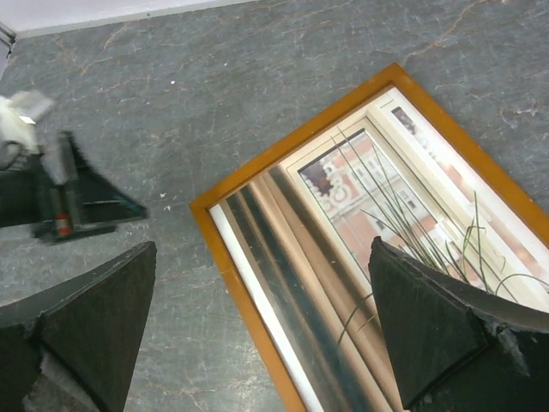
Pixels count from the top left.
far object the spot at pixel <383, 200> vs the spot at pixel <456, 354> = the spot at pixel <383, 200>
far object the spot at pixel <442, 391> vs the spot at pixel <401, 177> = the spot at pixel <401, 177>
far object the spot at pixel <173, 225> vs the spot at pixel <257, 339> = the spot at pixel <173, 225>
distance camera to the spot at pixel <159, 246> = 21 inches
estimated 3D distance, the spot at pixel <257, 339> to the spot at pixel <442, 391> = 15 inches
